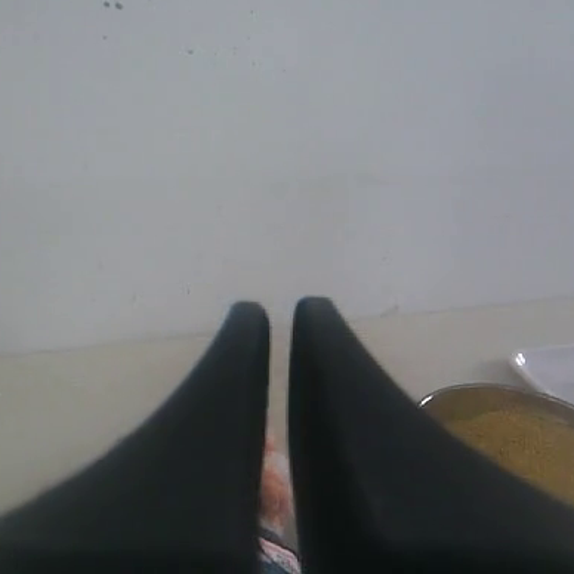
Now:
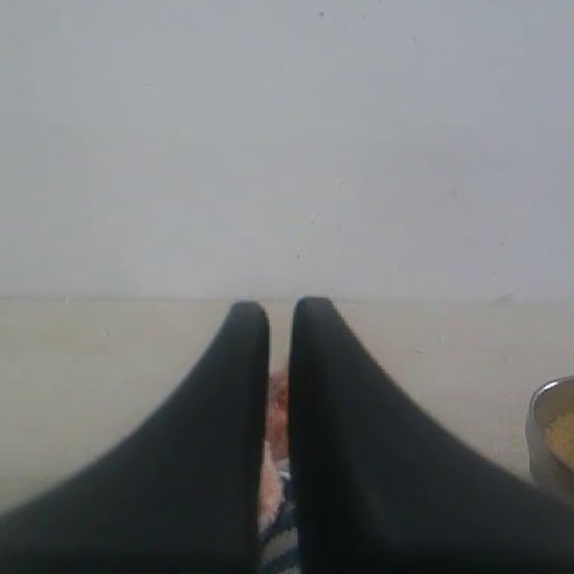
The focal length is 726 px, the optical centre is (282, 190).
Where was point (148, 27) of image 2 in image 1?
[13, 75]
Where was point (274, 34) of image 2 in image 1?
[145, 75]
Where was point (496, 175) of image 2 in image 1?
[372, 195]
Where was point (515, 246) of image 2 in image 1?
[396, 261]
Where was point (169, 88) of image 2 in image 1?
[40, 134]
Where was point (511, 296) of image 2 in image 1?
[396, 309]
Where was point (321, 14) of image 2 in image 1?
[190, 52]
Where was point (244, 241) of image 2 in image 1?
[132, 282]
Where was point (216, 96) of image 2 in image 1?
[90, 140]
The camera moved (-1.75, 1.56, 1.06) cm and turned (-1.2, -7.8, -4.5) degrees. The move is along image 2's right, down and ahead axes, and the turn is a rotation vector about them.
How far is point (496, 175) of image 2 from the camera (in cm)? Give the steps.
In image 1: (372, 195)
Lens distortion: small
With the camera's turn undone = (372, 195) rotated by (1.2, 7.8, 4.5) degrees = (475, 191)
Parallax in x = 475 - 496 = -21 px
Pixels from centre = 475 - 282 = 193 px
Depth = (focal length * move right - pixels from centre * move ahead) / parallax = (726 * (-1.75) - 193 * 1.06) / (-21) = (-1270.5 - 204.58) / (-21) = -1475.08 / (-21) = 70.2 cm
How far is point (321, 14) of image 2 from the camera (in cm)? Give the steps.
In image 1: (190, 52)
Lens distortion: small
With the camera's turn undone = (190, 52) rotated by (1.2, 7.8, 4.5) degrees = (301, 34)
Parallax in x = 301 - 321 = -20 px
Pixels from centre = 301 - 282 = 19 px
Depth = (focal length * move right - pixels from centre * move ahead) / parallax = (726 * (-1.75) - 19 * 1.06) / (-20) = (-1270.5 - 20.14) / (-20) = -1290.64 / (-20) = 64.5 cm
